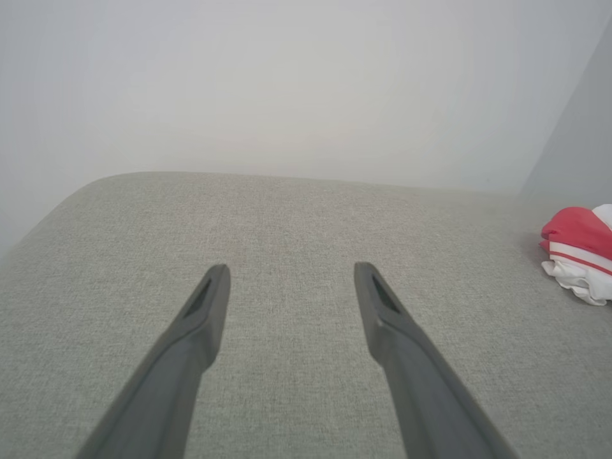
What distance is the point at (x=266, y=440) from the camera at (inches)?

That's 7.1 inches.

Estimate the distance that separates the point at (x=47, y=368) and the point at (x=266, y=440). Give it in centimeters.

15.0 centimeters or so.

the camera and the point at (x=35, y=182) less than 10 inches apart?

no

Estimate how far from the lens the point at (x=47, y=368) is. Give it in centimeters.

Looks like 19.7 centimeters.

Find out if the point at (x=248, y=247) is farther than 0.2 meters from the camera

yes

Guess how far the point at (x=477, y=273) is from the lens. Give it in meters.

It's 0.308 meters away.

